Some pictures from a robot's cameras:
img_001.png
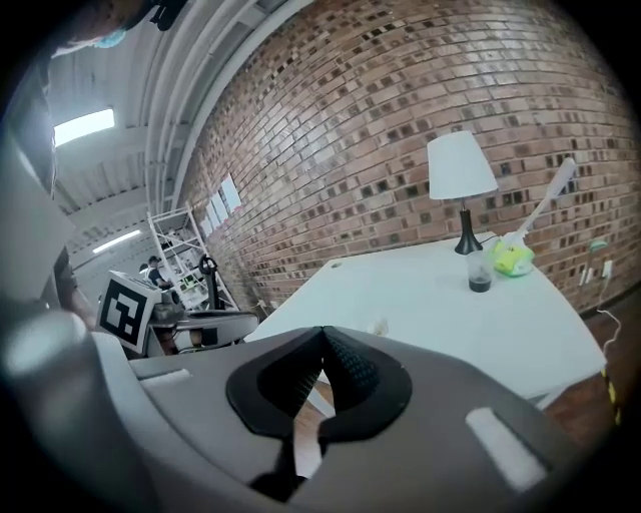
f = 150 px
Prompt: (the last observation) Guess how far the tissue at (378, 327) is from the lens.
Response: 11.8 inches

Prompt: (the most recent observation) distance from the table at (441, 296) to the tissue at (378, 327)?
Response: 6.6 inches

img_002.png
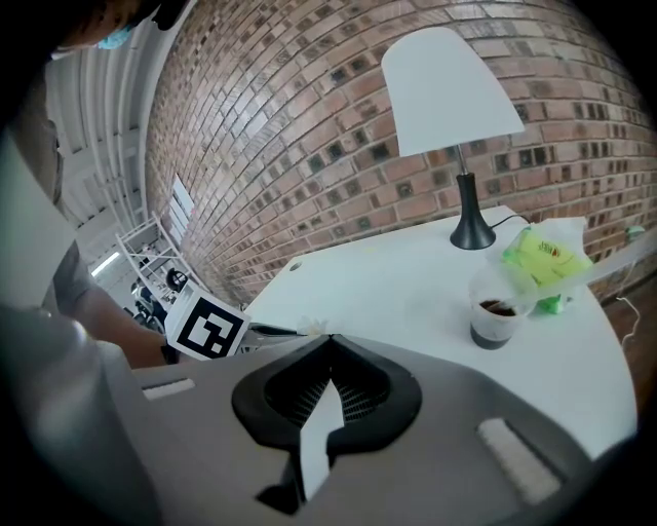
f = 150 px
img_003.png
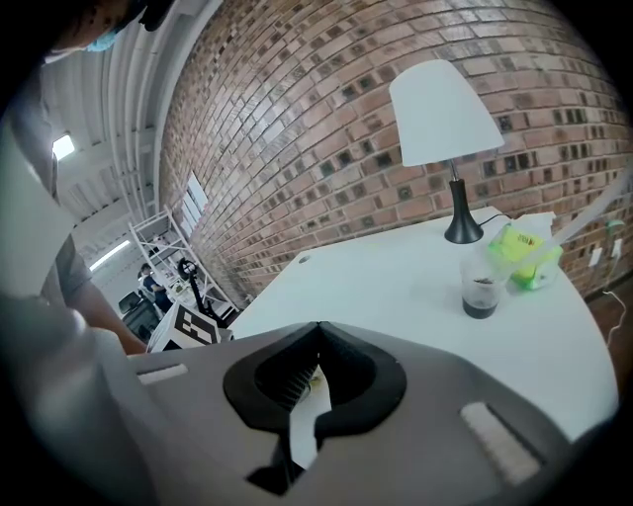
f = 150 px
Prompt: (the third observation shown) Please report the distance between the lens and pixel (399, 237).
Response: 16.8 inches

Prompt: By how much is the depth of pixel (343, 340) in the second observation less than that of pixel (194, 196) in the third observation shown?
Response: 37.5 inches

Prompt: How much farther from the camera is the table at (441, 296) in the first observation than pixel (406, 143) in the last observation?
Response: 2.5 inches

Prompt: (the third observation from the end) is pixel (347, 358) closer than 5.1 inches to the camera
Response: yes

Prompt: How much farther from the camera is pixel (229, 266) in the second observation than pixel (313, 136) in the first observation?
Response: 18.8 inches

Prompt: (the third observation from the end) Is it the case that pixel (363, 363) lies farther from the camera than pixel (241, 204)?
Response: no

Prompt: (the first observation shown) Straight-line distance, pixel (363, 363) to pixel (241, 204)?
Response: 52.8 inches

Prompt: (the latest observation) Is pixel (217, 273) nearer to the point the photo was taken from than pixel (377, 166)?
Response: no

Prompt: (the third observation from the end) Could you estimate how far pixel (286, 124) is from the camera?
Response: 26.7 inches

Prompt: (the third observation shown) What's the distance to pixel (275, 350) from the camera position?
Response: 2.6 inches

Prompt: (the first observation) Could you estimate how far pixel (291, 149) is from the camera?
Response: 28.7 inches

